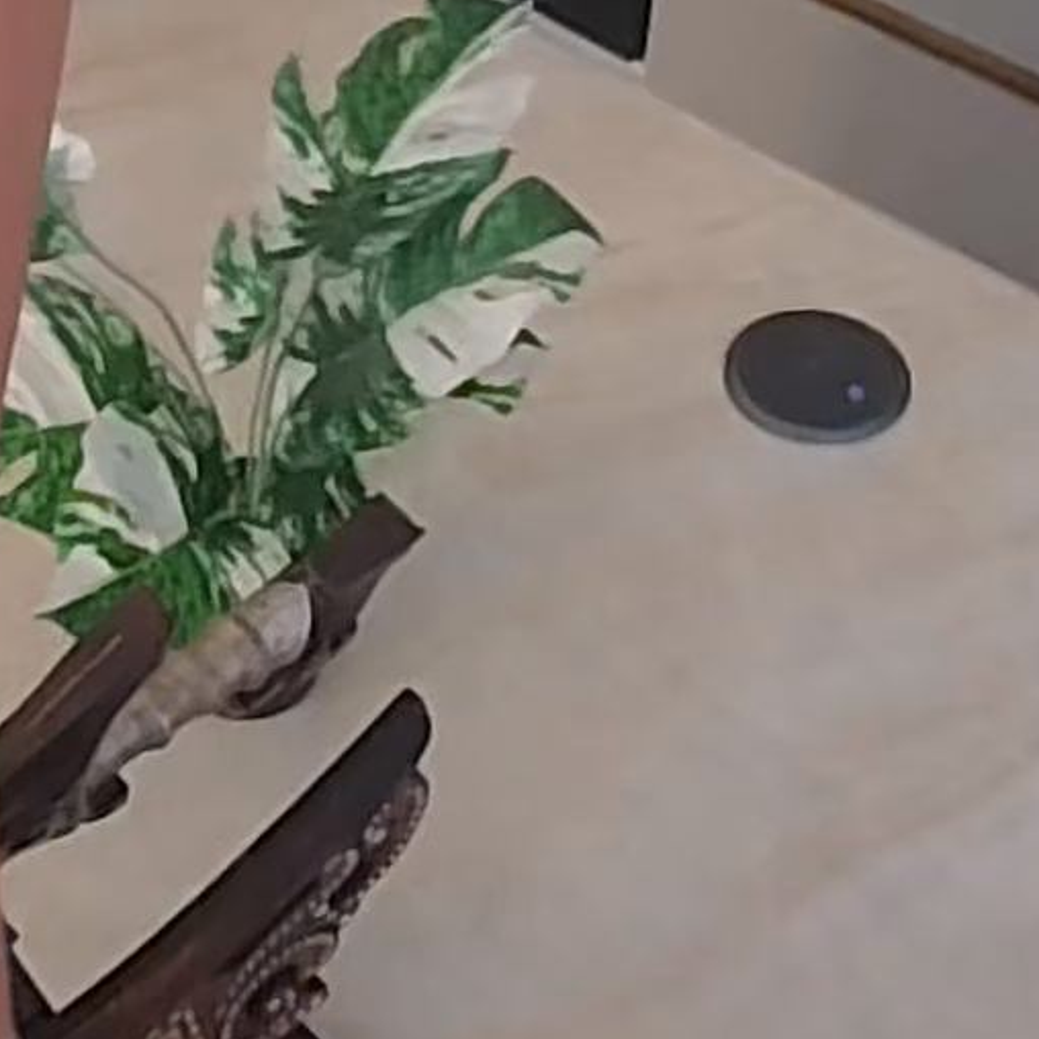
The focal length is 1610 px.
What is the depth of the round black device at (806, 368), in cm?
103.5
